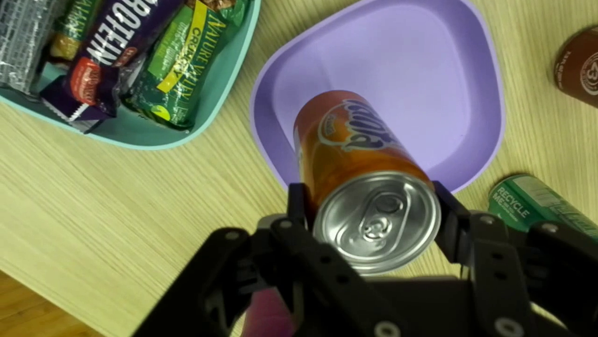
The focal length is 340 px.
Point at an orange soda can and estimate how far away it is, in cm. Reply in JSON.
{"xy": [345, 136], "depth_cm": 16.1}
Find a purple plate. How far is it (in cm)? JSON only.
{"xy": [397, 52], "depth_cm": 26.3}
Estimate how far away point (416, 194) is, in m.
0.140
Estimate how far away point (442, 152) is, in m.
0.313
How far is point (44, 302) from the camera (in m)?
1.427
